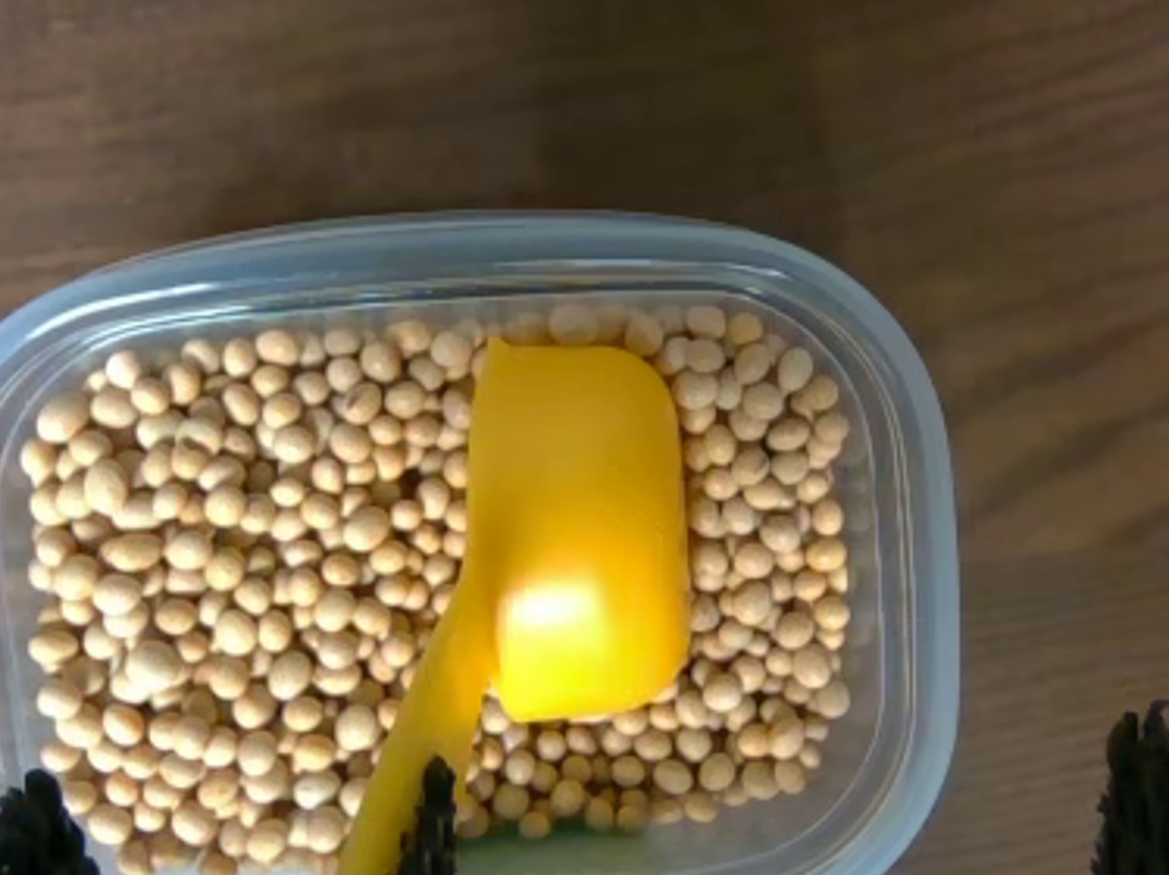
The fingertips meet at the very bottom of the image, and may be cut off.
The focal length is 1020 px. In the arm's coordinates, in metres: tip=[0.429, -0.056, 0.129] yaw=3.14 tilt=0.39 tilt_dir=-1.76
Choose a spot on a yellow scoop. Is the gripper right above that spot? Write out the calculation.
Yellow scoop: at (564, 620)
Where the gripper would land: (537, 703)
Offset right in the picture ≈ 0.004 m
Offset up in the picture ≈ 0.014 m
Picture right, in the arm's axes = (cos(yaw), sin(yaw)) = (cos(3.14), sin(3.14)) = (-1.000, 0.002)
Picture up, in the arm's axes = (-sin(yaw), cos(yaw)) = (-0.002, -1.000)
Move = offset right · picture right + offset up · picture up = 0.004 · (-1.000, 0.002) + 0.014 · (-0.002, -1.000) = (-0.004, -0.014) m
New position = tip + move = (0.429, -0.056) + (-0.004, -0.014) = (0.425, -0.070) m
Length of the move = √((-0.004)² + (-0.014)²) = 0.015 m
Lined up (within 0.02 m)? 0.015 < 0.02, so yes
